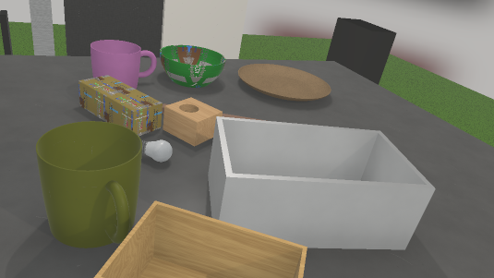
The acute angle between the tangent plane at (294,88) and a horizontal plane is 0 deg.
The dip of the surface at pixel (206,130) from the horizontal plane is 90 deg.
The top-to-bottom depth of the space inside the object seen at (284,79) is 16 millimetres.
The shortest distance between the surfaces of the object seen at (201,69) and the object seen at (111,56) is 11 millimetres.
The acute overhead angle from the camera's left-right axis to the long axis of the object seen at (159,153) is 6 deg.
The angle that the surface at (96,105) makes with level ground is 90 deg.
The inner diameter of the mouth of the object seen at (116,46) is 79 millimetres.
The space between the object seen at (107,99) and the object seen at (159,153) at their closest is 35 millimetres.
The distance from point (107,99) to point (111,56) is 112 millimetres.
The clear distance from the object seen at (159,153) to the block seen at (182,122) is 47 millimetres.
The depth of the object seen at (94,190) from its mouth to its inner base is 79 millimetres.
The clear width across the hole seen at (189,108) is 29 millimetres.
